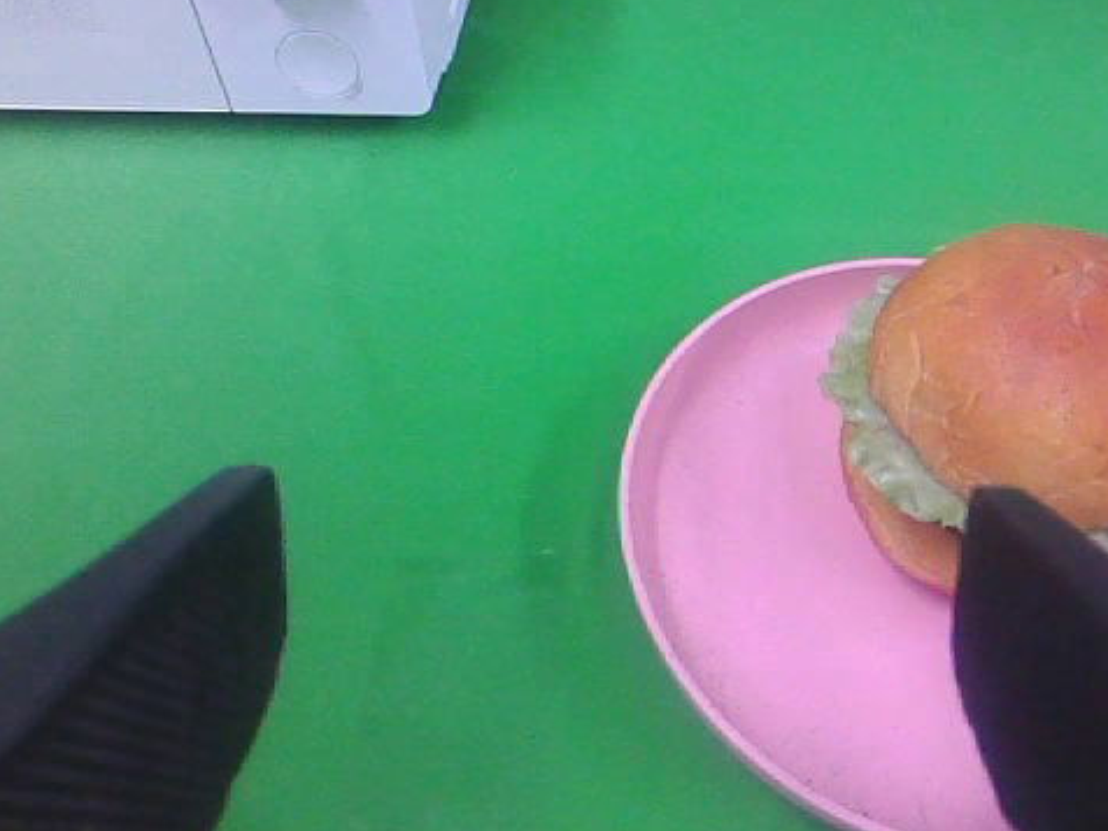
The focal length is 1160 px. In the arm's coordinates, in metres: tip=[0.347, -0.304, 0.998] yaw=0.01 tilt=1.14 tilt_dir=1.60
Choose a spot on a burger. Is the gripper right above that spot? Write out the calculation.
Burger: pixel (1041, 389)
Spot straight below the gripper: below the image
Gap right in the image ≈ 0.113 m
Gap up in the image ≈ 0.139 m
Image right, in the arm's axes = (cos(yaw), sin(yaw)) = (cos(0.01), sin(0.01)) = (1.000, 0.010)
Image up, in the arm's axes = (-sin(yaw), cos(yaw)) = (-0.010, 1.000)
Move = gap right · image right + gap up · image up = 0.113 · (1.000, 0.010) + 0.139 · (-0.010, 1.000) = (0.112, 0.140) m
Target = tip + move = (0.347, -0.304) + (0.112, 0.140) = (0.459, -0.164) m
Length of the move = √(0.112² + 0.140²) = 0.179 m
Lined up (within 0.02 m)? 0.179 ≥ 0.02, so no
